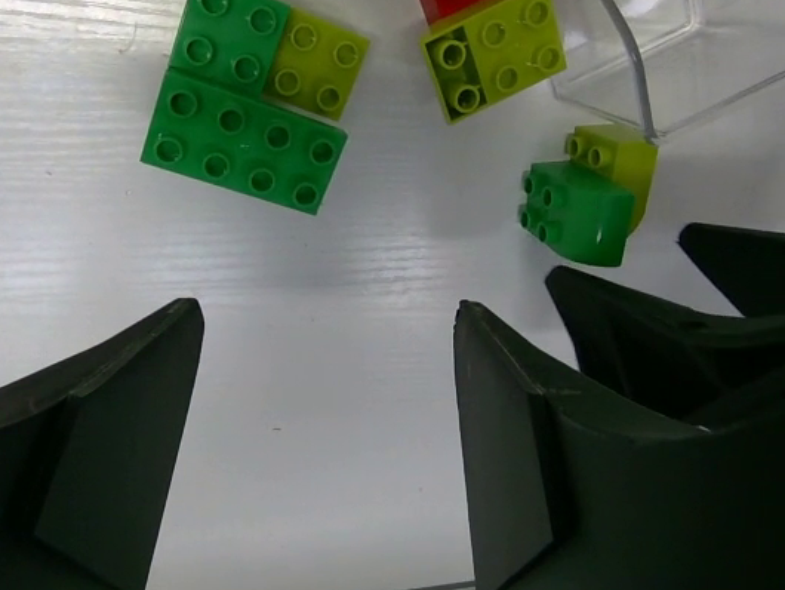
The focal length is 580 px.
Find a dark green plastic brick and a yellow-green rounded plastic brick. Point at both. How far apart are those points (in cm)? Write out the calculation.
Dark green plastic brick: at (230, 33), depth: about 18.7 cm
Yellow-green rounded plastic brick: at (319, 58), depth: about 20.6 cm
Difference in the image plane: about 2.8 cm
Depth difference = 20.6 - 18.7 = 1.9 cm
Total distance = sqrt(difference in the image plane^2 + depth difference^2) = sqrt(2.8^2 + 1.9^2) = 3.4 cm
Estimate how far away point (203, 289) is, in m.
0.255
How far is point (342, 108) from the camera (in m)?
0.217
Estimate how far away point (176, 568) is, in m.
0.320
